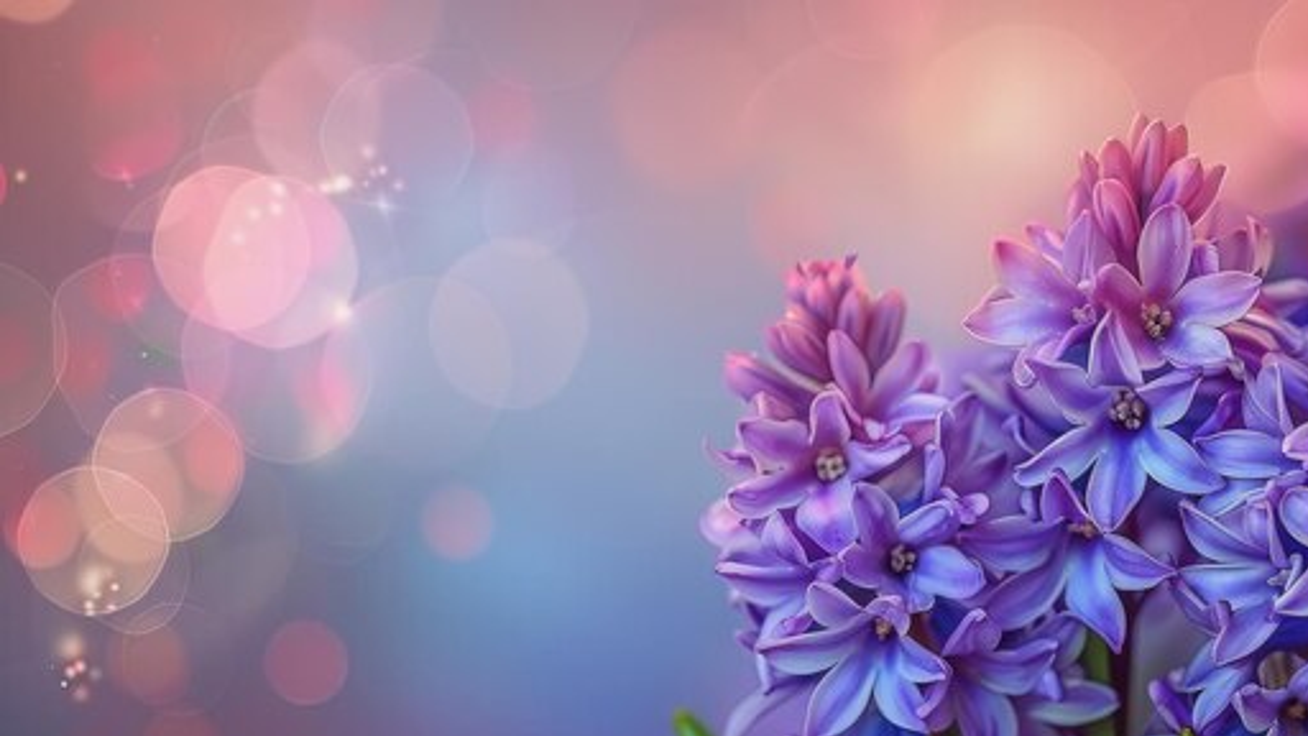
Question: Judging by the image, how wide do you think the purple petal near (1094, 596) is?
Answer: 0.9 cm

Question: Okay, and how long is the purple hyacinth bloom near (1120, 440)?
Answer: 3.8 cm

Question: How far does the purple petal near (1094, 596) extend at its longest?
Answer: 2.0 cm

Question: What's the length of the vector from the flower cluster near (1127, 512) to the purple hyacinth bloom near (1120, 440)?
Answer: 1.4 cm

